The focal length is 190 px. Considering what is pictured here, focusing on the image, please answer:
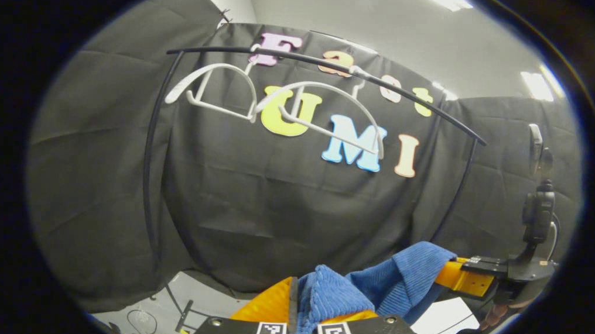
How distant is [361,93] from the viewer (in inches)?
37.47

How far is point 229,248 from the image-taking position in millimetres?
951

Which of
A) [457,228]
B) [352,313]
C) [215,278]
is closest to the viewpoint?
[352,313]

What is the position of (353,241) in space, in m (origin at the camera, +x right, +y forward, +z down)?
(0.338, 1.010, 0.507)

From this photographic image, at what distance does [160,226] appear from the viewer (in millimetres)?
842

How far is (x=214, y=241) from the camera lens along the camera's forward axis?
94.6 centimetres

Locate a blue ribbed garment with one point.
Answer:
(391,283)

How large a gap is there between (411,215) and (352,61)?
3.953 ft

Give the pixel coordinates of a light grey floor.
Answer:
(163, 313)

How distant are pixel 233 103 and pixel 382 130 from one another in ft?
2.838

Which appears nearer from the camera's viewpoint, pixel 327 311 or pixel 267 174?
pixel 327 311

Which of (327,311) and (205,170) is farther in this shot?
(205,170)

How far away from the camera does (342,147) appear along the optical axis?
1.006 metres

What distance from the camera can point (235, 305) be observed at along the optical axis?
821 millimetres

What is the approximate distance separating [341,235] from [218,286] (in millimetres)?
928

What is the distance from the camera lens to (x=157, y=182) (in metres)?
0.828

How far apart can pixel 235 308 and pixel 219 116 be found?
1.333 m

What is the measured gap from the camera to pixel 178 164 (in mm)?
903

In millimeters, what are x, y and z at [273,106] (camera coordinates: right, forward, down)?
(-132, 980, -384)
